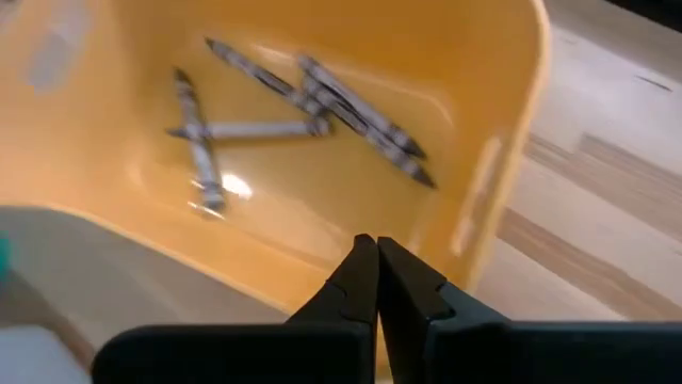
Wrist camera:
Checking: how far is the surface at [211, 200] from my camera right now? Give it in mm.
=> The surface at [211, 200] sits about 193 mm away.
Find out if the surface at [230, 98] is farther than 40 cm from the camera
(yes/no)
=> No
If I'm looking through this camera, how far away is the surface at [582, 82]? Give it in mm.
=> 180 mm, roughly.
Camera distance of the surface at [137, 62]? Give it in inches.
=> That's 8.2 in.
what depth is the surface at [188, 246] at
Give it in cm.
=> That's 18.5 cm.
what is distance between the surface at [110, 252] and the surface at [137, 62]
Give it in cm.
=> Around 11.5 cm, point to point.
